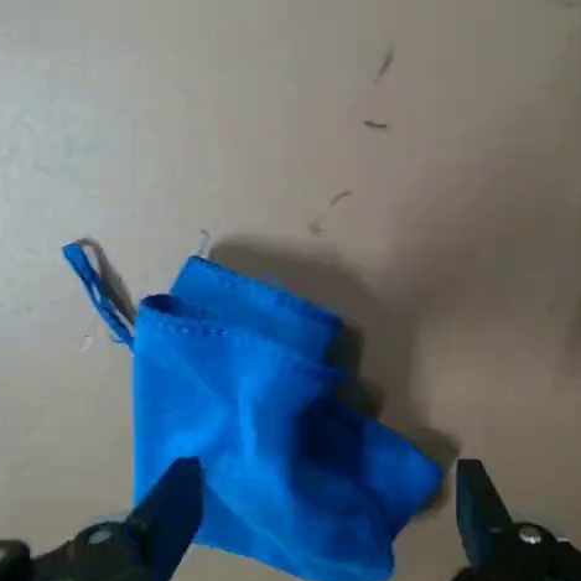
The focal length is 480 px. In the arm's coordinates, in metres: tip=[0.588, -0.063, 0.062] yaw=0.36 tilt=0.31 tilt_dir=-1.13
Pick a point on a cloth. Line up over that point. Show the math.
Cloth: at (253, 432)
Where the gripper would land: (335, 372)
Gap right in the picture ≈ -0.027 m
Gap up in the picture ≈ 0.004 m
Picture right, in the arm's axes = (cos(yaw), sin(yaw)) = (cos(0.36), sin(0.36)) = (0.936, 0.352)
Picture up, in the arm's axes = (-sin(yaw), cos(yaw)) = (-0.352, 0.936)
Move = gap right × picture right + gap up × picture up = -0.027 × (0.936, 0.352) + 0.004 × (-0.352, 0.936) = (-0.027, -0.006) m
New position = tip + move = (0.588, -0.063) + (-0.027, -0.006) = (0.561, -0.069) m
Length of the move = √((-0.027)² + (-0.006)²) = 0.028 m
Lined up before moving (within 0.02 m)? 0.028 ≥ 0.02, so no
